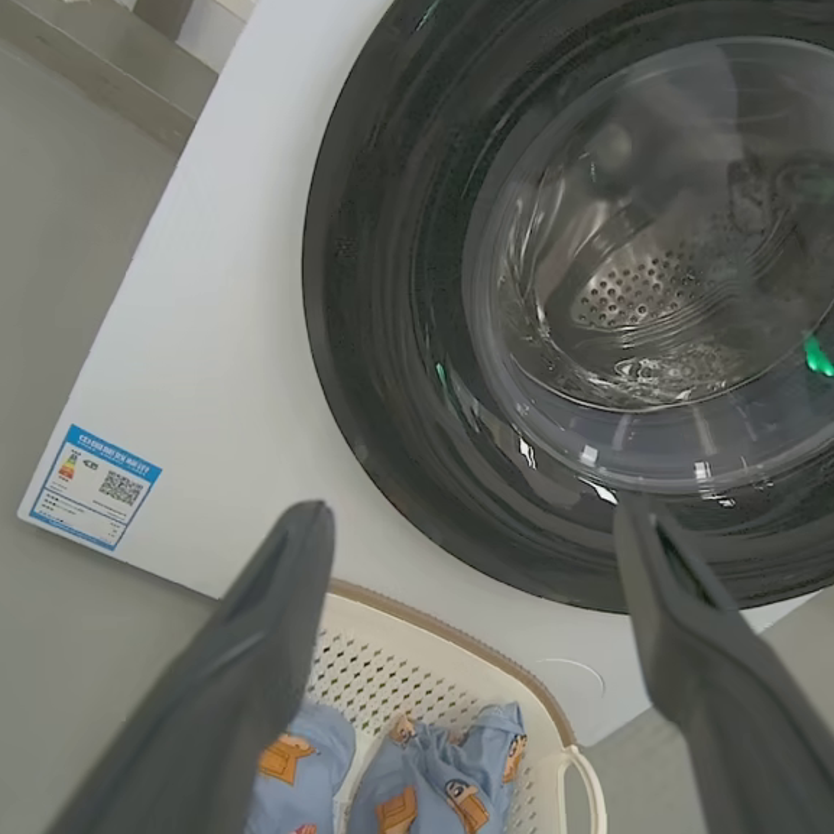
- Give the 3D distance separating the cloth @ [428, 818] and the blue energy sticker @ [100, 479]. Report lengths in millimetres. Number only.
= 330
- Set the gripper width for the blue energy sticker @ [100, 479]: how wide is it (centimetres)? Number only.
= 6.6
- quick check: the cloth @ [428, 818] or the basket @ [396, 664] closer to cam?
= cloth
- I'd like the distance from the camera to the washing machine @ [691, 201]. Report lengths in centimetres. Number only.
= 44.4
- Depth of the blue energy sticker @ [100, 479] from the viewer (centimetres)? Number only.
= 49.4
